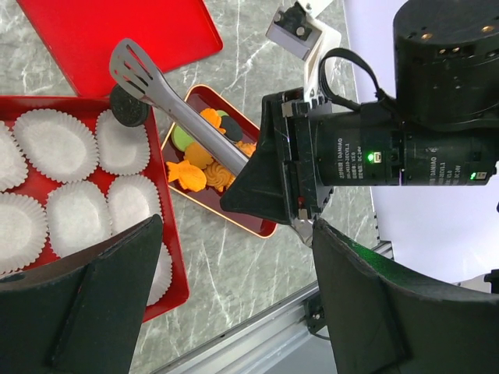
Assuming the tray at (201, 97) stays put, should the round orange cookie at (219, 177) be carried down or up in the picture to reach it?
up
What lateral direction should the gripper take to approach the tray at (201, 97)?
left
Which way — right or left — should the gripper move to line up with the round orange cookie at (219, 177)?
left
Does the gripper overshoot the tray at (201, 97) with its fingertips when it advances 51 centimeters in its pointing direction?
yep
